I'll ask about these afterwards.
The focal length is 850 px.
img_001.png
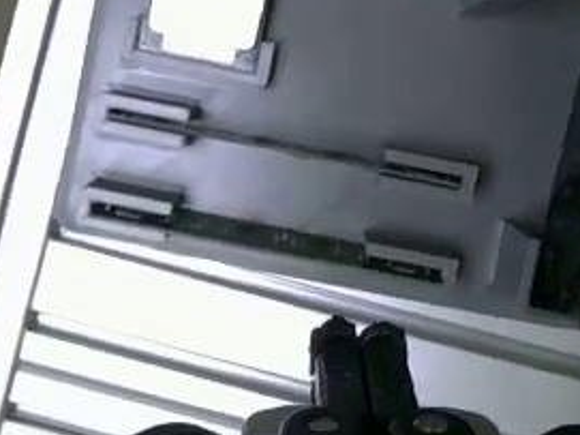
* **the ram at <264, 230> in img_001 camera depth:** 33.6 cm.
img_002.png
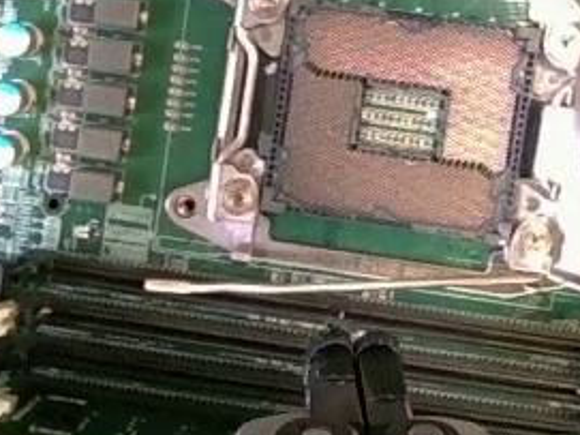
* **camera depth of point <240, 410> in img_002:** 20.7 cm.
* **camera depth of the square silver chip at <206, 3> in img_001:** 31.4 cm.
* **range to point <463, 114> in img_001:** 33.1 cm.
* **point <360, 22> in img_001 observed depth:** 32.7 cm.
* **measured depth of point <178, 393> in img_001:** 35.9 cm.
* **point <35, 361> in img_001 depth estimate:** 35.9 cm.
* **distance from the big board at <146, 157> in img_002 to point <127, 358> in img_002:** 4.8 cm.
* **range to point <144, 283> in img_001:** 35.3 cm.
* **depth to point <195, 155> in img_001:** 33.6 cm.
